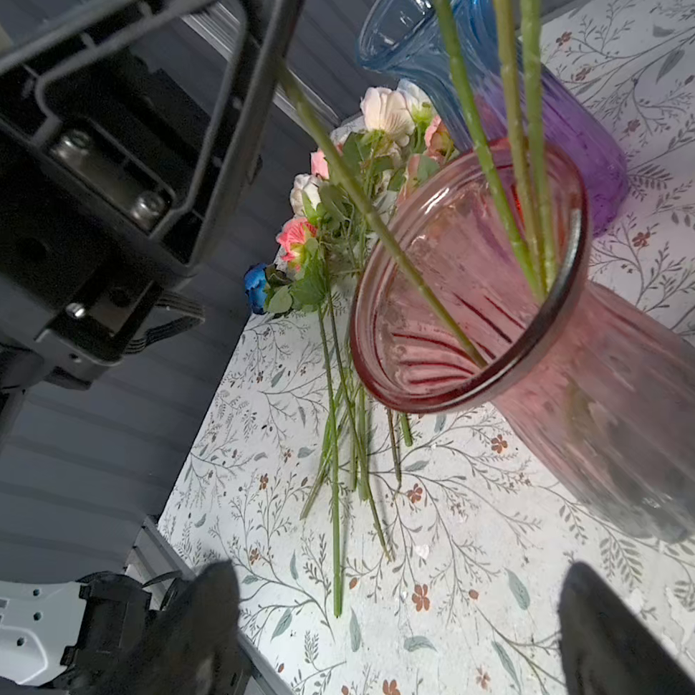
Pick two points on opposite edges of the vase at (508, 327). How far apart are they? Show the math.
Actual span ≈ 20.7 cm
Edges: (410, 195), (664, 539)
Span in pixels = √((664 - 410)² + (539 - 195)²) = 428 px
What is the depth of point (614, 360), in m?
0.18
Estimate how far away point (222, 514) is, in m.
0.61
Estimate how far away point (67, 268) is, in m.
0.13
